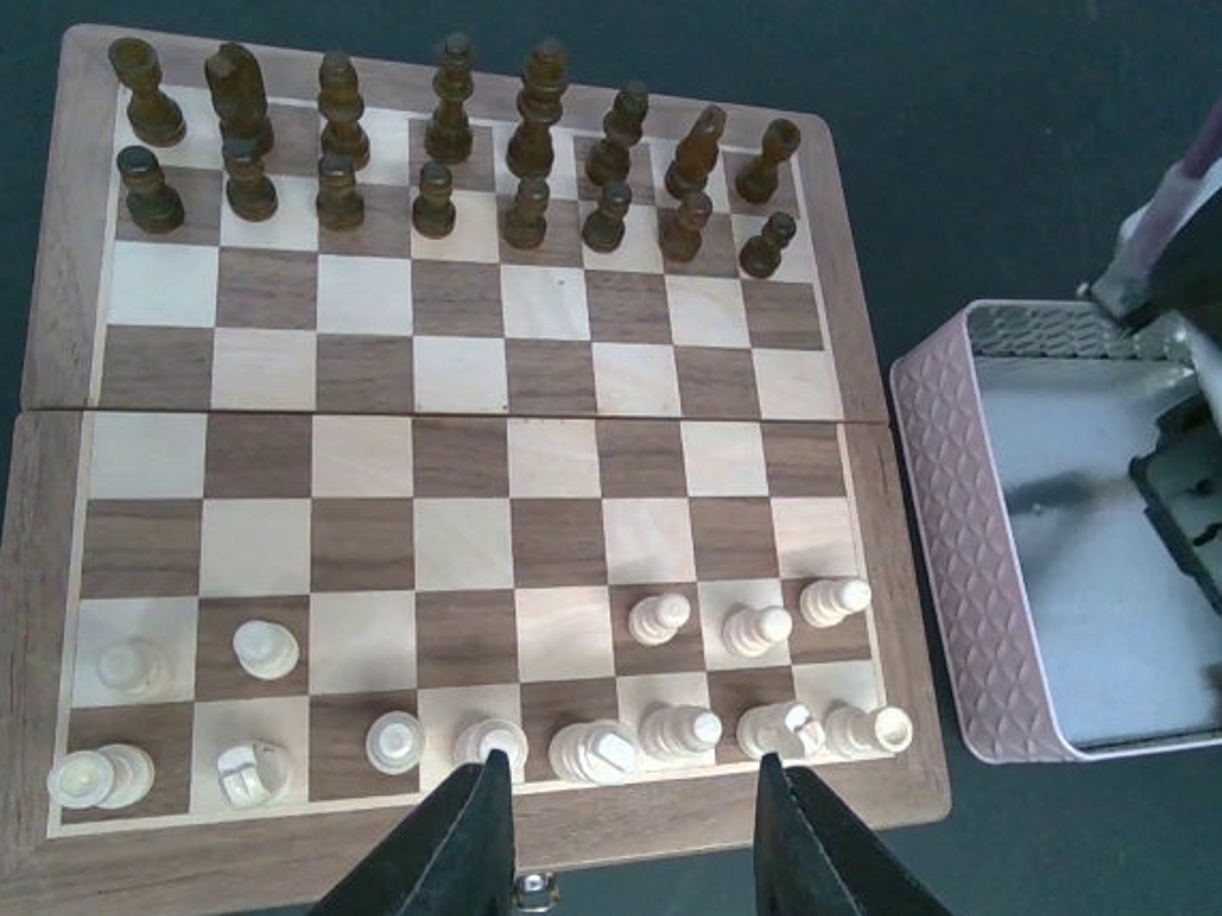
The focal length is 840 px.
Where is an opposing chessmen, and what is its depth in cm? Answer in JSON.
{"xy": [155, 204], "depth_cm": 25.9}
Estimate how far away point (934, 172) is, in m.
0.40
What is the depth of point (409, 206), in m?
0.29
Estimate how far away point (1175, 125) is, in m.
0.46
